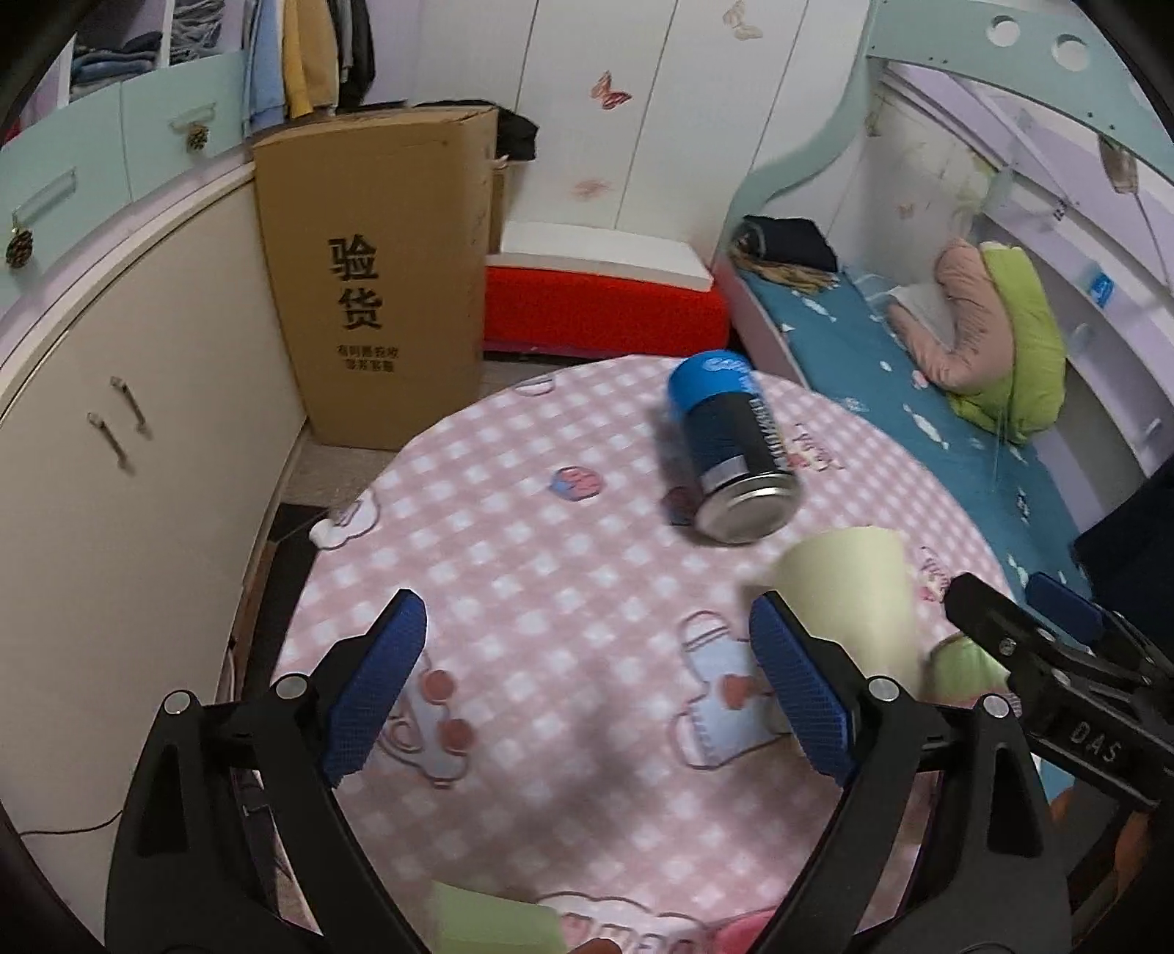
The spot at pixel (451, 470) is 0mm above the table.
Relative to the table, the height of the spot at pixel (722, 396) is 62mm.
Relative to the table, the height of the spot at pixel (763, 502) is 48mm.
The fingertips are 94mm off the table.
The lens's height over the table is 215mm.
